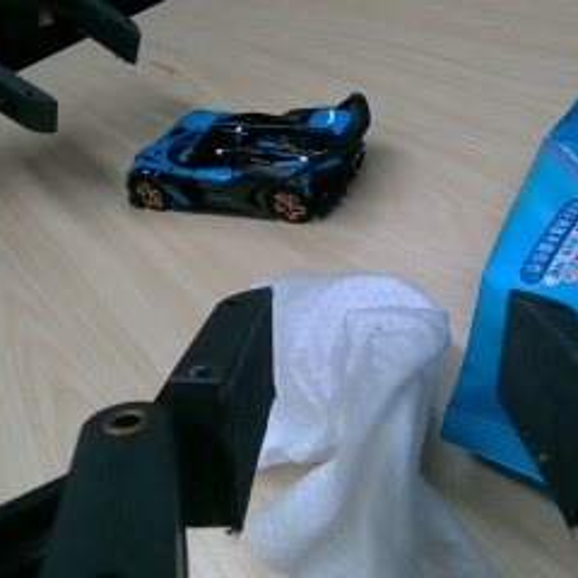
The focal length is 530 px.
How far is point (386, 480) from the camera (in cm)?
14.1
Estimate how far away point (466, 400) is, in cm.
15.0
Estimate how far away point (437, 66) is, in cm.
34.3
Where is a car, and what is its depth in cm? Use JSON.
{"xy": [249, 155], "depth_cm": 26.6}
